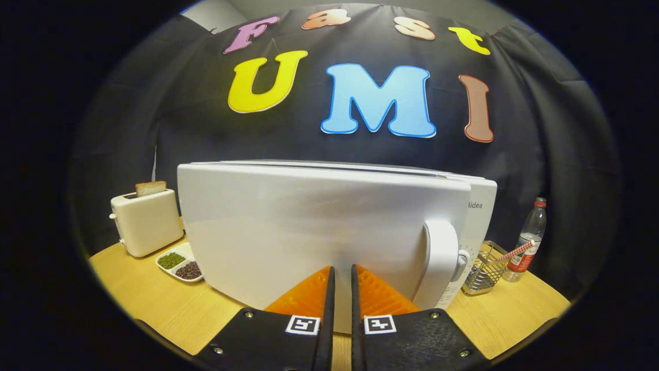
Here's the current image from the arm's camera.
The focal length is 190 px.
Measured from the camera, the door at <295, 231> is 156 mm away.
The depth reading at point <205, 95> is 587 mm.
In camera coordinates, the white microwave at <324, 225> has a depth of 148 mm.
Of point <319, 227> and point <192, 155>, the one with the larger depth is point <192, 155>.
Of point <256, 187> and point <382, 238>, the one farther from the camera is point <256, 187>.
